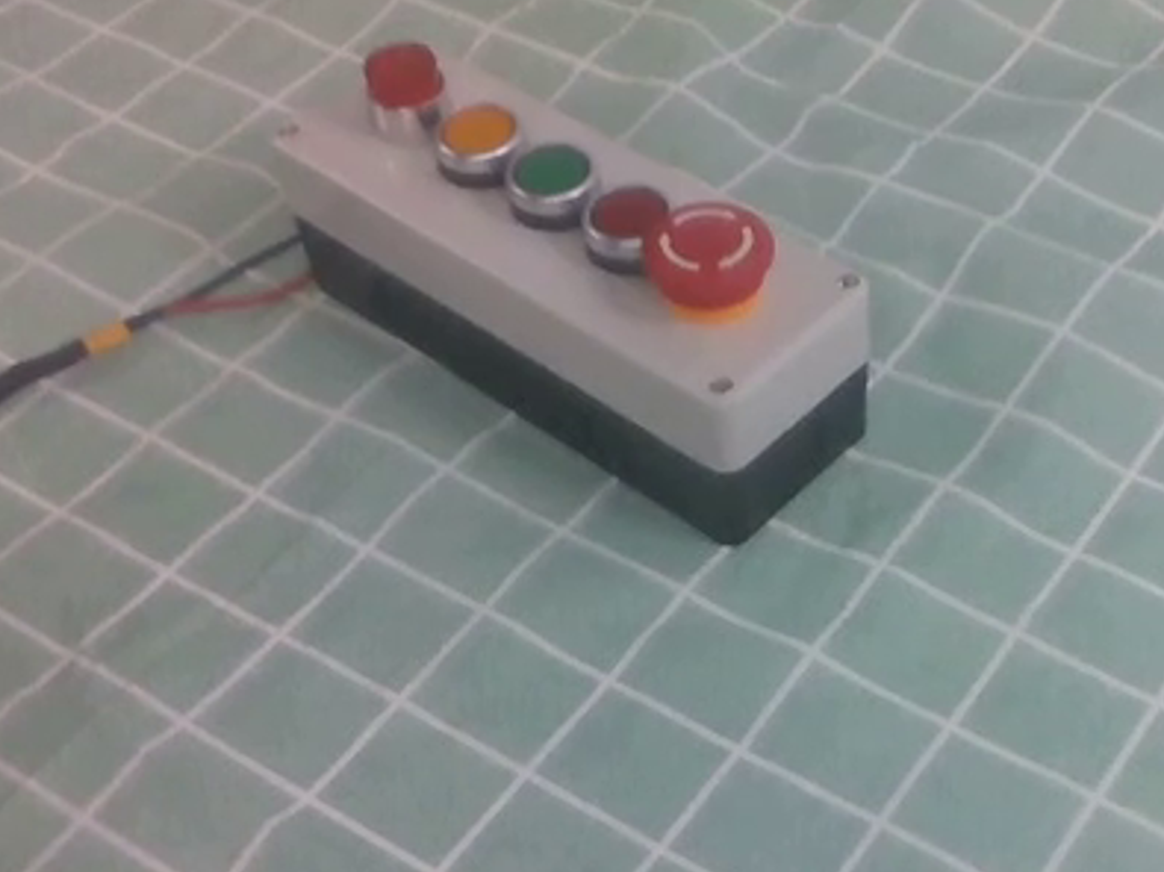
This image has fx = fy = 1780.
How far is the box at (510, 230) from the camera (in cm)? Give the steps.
Actual size ≈ 21.3 cm
Opposite edges: (308, 102), (851, 446)
Apparent size = √((851 − 308)² + (446 − 102)²) = 643 px
Depth = focal length × actual size / apparent size = 1780 × 21.3 / 643 = 59.0 cm
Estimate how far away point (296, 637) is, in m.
0.544
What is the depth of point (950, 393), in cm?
60.5
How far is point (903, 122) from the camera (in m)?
0.694
